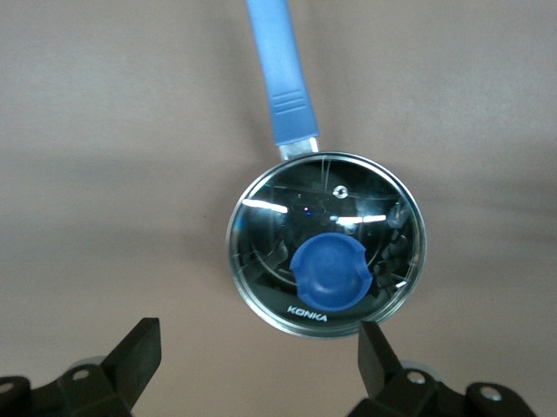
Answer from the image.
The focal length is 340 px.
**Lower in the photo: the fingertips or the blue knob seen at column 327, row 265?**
The fingertips are lower in the photo.

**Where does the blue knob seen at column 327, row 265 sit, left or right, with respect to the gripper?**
Relative to my fingers, the blue knob seen at column 327, row 265 is on my right.

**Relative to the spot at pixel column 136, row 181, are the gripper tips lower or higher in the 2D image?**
The gripper tips are lower in the 2D image.

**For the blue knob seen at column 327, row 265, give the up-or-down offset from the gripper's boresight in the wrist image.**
Aligning the fingers with the blue knob seen at column 327, row 265, as seen in the wrist camera, takes a vertical move of 1.5 cm up.

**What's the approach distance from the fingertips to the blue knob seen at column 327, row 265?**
Moving straight along its axis, the tool tip reaches the level of the blue knob seen at column 327, row 265 after 8.8 cm.

